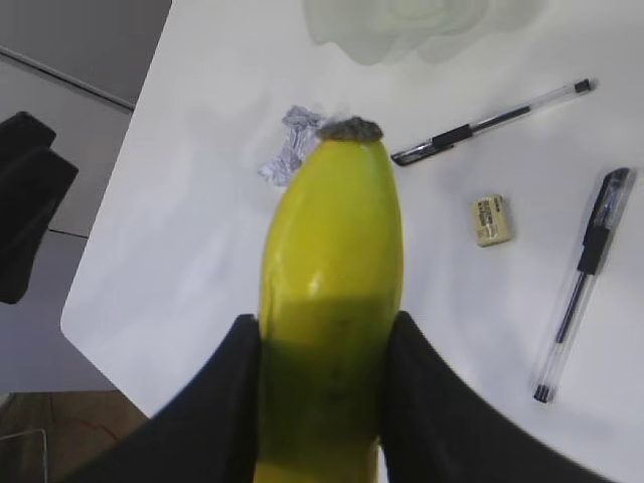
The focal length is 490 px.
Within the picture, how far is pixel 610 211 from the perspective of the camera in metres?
0.307

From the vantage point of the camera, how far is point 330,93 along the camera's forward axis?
1.611 feet

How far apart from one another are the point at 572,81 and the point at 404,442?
13.08 inches

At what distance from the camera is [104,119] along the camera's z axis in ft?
3.851

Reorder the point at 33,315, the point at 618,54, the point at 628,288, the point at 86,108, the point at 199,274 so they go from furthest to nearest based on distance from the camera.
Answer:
1. the point at 33,315
2. the point at 86,108
3. the point at 199,274
4. the point at 618,54
5. the point at 628,288

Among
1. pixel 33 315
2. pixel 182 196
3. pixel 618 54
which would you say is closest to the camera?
pixel 618 54

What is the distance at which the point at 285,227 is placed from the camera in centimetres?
9.6

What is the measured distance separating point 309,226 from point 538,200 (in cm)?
28.8

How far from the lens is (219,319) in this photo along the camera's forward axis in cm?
51.8

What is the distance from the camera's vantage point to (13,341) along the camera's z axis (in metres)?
1.222

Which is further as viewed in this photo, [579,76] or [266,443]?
[579,76]

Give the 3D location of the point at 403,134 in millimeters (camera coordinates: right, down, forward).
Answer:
(68, -76, 423)

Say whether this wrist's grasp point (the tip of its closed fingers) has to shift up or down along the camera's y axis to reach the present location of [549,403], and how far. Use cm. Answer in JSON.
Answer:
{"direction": "down", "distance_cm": 8.6}

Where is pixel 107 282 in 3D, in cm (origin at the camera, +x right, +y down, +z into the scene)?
(-29.9, 8.2, 68.6)

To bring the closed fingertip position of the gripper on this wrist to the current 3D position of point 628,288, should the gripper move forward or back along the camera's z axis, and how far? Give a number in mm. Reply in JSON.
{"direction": "forward", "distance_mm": 174}

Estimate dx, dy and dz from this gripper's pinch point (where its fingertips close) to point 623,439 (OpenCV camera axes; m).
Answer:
(0.169, 0.096, 0.158)

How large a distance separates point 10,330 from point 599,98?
1.340 meters

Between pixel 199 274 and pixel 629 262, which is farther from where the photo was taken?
pixel 199 274

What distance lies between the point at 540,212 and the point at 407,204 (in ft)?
0.343

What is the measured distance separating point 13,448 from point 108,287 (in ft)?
7.477

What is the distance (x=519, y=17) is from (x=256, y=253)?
31.5 centimetres

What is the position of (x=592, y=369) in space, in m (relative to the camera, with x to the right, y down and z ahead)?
(0.160, 0.088, 0.297)

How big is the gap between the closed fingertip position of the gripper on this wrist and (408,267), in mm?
278

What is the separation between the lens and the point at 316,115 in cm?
46.3

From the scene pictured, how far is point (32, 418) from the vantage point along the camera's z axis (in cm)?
233.1

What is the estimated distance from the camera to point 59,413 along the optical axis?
2186 mm

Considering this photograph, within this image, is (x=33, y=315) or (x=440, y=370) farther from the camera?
(x=33, y=315)
